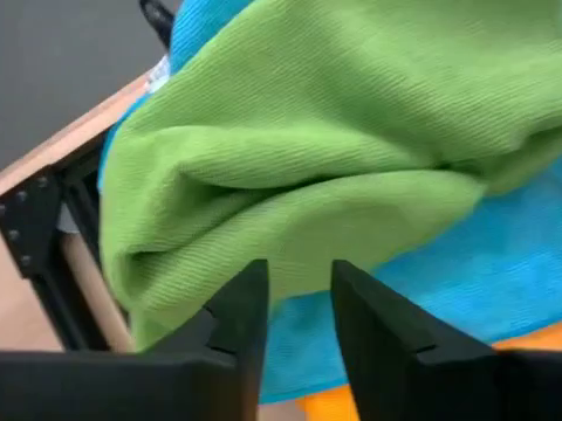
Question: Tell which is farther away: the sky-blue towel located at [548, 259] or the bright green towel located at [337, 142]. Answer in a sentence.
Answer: Out of the sky-blue towel located at [548, 259] and the bright green towel located at [337, 142], the one further from the camera is the sky-blue towel.

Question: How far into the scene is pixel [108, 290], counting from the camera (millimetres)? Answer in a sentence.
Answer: The depth of pixel [108, 290] is 271 mm.

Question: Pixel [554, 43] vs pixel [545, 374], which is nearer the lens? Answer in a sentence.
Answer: In the depth comparison of pixel [554, 43] and pixel [545, 374], the closer one is pixel [545, 374].

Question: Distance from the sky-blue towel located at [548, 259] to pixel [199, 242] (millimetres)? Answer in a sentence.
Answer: The Euclidean distance from pixel [199, 242] to the sky-blue towel located at [548, 259] measures 174 mm.

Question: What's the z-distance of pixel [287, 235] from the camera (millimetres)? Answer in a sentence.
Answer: The range from the camera to pixel [287, 235] is 161 mm.

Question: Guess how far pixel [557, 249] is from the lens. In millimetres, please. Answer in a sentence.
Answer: From where the picture was taken, pixel [557, 249] is about 193 mm away.

